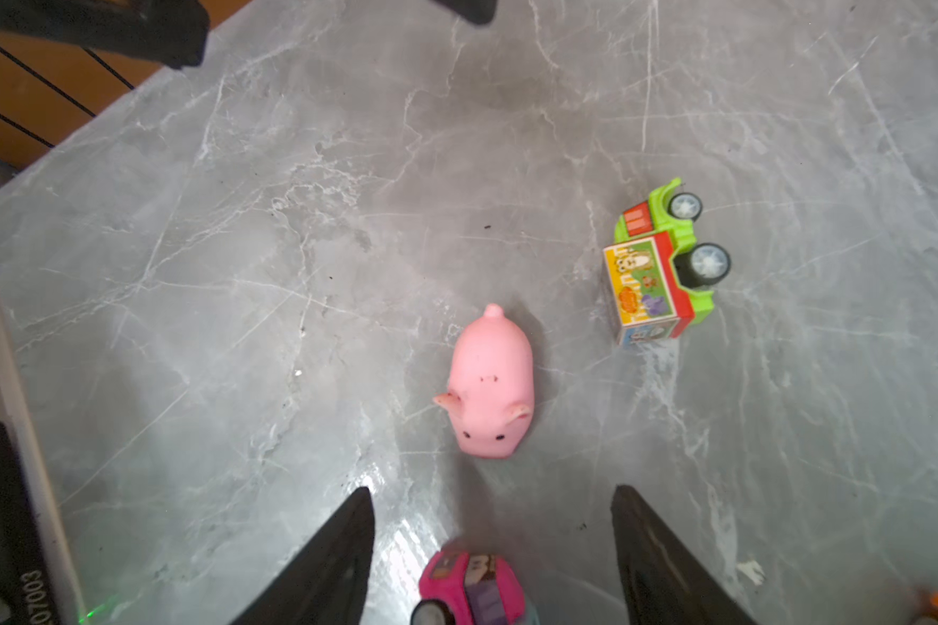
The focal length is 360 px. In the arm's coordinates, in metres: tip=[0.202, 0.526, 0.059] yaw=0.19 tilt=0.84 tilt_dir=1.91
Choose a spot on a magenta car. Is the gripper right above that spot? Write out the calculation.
Magenta car: pixel (472, 590)
Going straight down, the gripper lands at: (506, 485)
Offset right in the image ≈ -0.007 m
Offset up in the image ≈ -0.023 m
Image right, in the arm's axes = (cos(yaw), sin(yaw)) = (cos(0.19), sin(0.19)) = (0.982, 0.189)
Image up, in the arm's axes = (-sin(yaw), cos(yaw)) = (-0.189, 0.982)
Move = offset right × image right + offset up × image up = -0.007 × (0.982, 0.189) + (-0.023) × (-0.189, 0.982) = (-0.003, -0.024) m
New position = tip + move = (0.202, 0.526) + (-0.003, -0.024) = (0.199, 0.502) m
Distance to move = √((-0.003)² + (-0.024)²) = 0.024 m
Lined up (within 0.02 m)? 0.024 ≥ 0.02, so no
